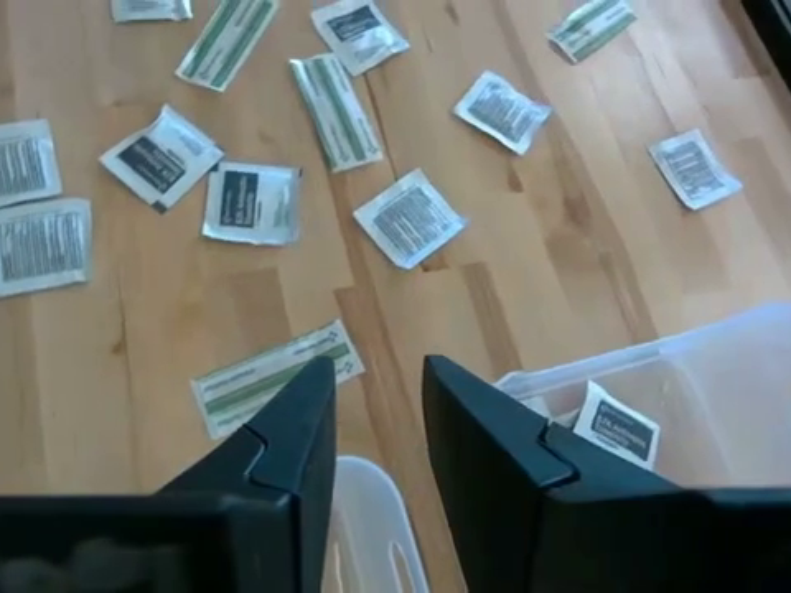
Query: What width must the gripper clear to close on the square packet near column 252, row 190, in centimeters? Just the number.
Result: 5.4
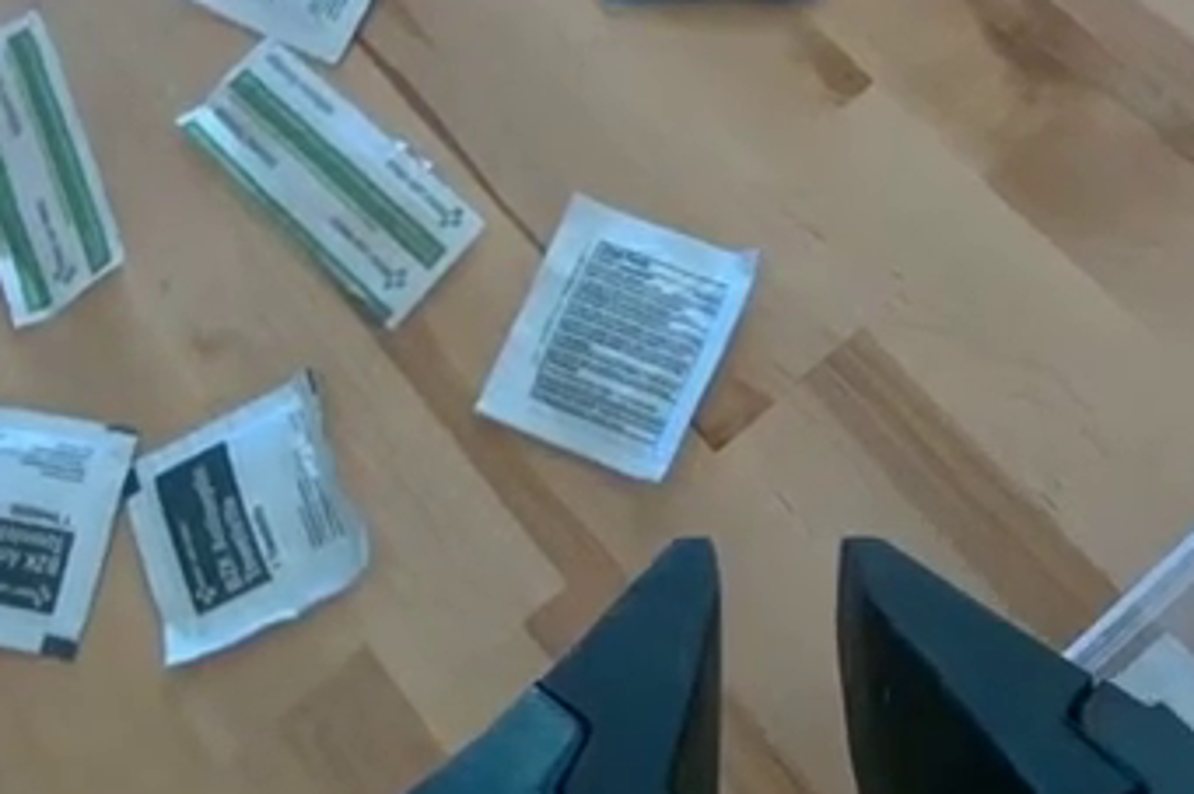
Query: What width must the gripper clear to close on the thin white packet near column 246, row 515, in centimeters? Just the number.
Result: 5.0
